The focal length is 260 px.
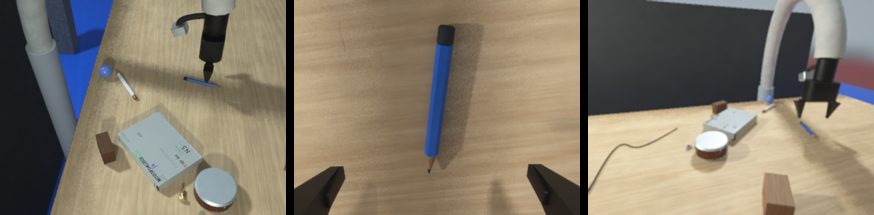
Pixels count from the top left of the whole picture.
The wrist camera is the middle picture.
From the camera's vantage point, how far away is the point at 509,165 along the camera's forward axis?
0.18 meters

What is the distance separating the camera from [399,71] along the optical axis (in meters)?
0.16

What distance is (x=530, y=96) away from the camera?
0.524ft

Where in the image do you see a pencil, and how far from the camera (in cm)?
(439, 91), 15.1 cm

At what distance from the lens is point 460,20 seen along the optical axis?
14.3 centimetres

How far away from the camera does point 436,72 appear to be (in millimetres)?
148

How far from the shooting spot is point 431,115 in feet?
0.52

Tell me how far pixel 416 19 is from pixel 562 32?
8.2 cm

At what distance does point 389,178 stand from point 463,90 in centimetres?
8.9

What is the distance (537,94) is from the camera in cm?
15.9

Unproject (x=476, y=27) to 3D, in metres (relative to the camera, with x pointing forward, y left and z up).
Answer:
(0.144, -0.022, 0.045)

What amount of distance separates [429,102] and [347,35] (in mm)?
63

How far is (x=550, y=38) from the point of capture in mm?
145

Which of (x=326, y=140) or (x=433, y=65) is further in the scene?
(x=326, y=140)

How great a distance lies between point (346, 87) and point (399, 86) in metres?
0.03

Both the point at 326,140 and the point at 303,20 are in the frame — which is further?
the point at 326,140

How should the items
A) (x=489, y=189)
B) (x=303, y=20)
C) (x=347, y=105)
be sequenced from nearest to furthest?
(x=303, y=20)
(x=347, y=105)
(x=489, y=189)

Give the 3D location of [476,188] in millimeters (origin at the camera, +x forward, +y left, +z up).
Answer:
(192, -29, -61)
